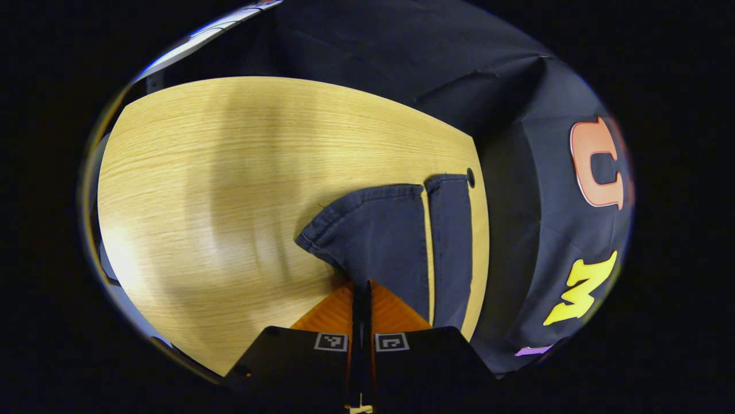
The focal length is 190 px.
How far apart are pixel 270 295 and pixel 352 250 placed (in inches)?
3.37

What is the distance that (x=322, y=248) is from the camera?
0.145 meters

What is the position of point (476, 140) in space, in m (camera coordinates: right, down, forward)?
(0.368, -0.266, 0.496)

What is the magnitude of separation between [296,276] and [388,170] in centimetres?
15.5

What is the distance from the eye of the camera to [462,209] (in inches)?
13.10

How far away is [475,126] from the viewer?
0.483m

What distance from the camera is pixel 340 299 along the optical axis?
11.4 cm

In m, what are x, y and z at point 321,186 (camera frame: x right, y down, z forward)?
(-0.038, -0.023, 0.149)

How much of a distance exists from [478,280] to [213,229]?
0.614 meters

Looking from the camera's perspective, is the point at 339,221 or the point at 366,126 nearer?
the point at 339,221

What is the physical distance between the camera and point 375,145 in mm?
191

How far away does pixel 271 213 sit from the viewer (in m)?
0.122

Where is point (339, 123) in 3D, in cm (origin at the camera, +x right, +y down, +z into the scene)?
(-2.7, -9.7, 16.2)

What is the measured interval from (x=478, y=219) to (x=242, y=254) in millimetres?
499

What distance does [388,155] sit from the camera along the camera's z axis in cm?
20.4

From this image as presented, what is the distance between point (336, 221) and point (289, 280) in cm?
6.9

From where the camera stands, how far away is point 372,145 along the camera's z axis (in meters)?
0.189

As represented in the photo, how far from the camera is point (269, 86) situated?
0.367 ft

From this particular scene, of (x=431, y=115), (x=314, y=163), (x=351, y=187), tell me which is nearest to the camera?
(x=314, y=163)

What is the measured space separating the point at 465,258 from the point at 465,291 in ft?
0.365

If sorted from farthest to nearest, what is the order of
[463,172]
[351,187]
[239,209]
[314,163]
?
[463,172], [351,187], [314,163], [239,209]

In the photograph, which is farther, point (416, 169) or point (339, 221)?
point (416, 169)

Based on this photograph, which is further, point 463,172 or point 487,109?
point 487,109
